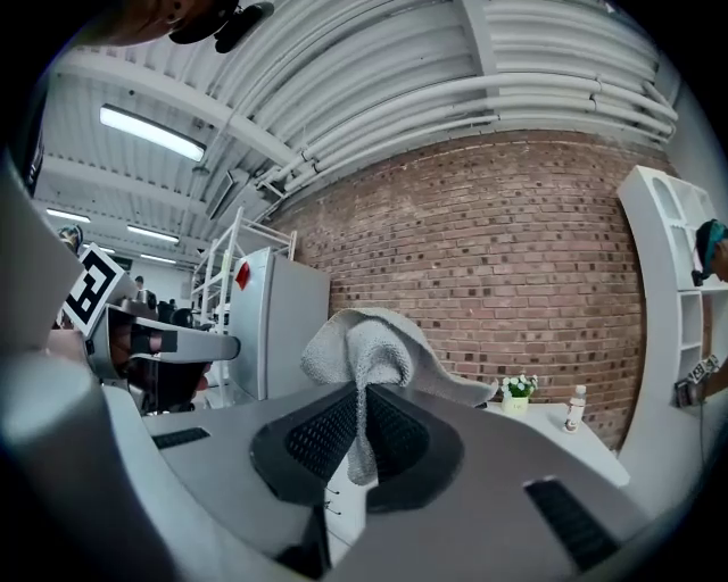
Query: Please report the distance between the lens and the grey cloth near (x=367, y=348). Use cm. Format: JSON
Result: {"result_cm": 10.5}
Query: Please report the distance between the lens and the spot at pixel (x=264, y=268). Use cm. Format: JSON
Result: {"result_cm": 82.5}
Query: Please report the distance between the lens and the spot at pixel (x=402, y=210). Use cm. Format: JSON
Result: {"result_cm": 113.3}
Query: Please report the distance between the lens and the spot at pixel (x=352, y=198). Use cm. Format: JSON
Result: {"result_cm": 139.2}
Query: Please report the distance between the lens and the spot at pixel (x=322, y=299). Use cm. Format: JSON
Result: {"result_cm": 121.6}
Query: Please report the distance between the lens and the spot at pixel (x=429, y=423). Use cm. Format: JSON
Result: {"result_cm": 5.8}
